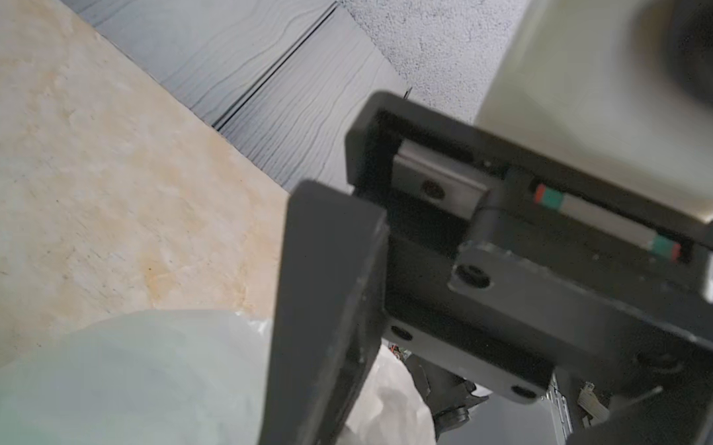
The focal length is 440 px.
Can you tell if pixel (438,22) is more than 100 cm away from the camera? No
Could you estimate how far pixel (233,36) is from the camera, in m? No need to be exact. 0.63 m
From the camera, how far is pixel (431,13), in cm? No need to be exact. 59 cm
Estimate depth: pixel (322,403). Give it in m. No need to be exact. 0.08 m
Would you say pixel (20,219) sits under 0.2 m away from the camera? No
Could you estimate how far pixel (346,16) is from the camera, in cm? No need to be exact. 61 cm
